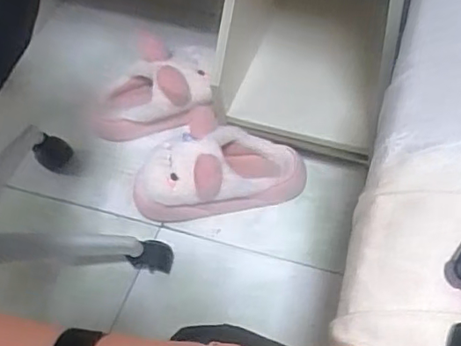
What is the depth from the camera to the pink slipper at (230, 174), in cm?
89.6
